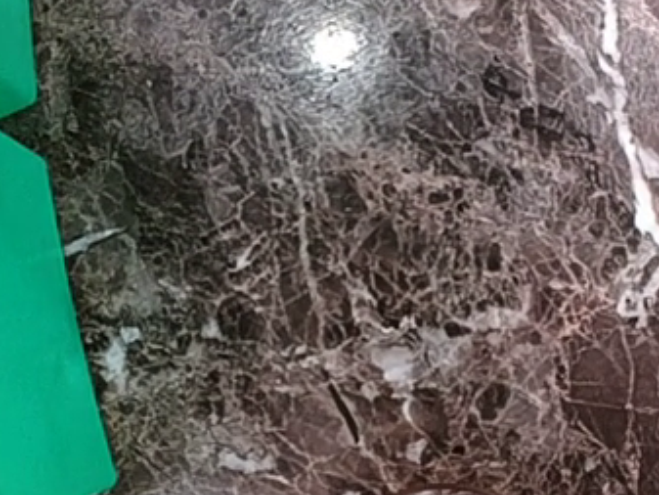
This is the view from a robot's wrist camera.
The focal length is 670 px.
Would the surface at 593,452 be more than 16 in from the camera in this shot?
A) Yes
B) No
B
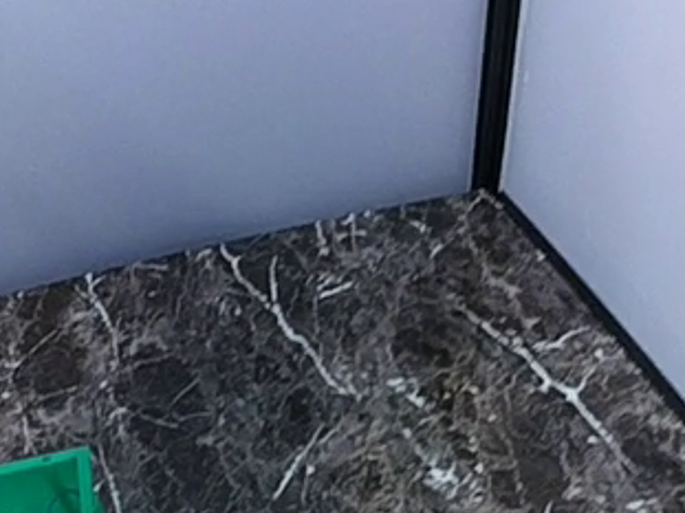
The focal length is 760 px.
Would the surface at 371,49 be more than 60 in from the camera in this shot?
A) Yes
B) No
B
